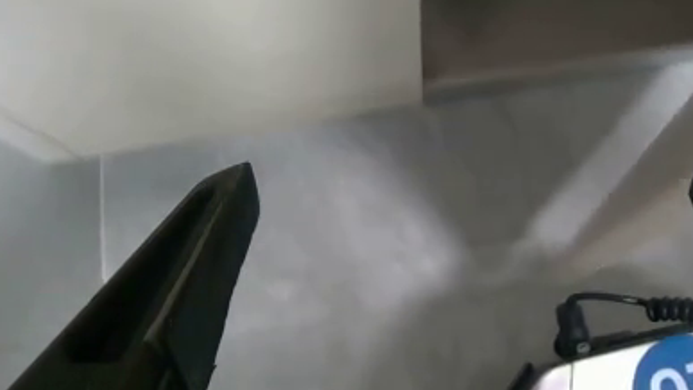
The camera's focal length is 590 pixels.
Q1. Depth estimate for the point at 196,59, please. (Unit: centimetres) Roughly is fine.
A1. 52

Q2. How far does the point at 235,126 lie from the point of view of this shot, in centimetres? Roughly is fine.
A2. 66

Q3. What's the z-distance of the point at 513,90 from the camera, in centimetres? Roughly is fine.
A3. 77

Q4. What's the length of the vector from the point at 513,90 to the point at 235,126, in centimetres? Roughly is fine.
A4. 37

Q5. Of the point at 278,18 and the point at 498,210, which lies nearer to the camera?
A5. point at 278,18

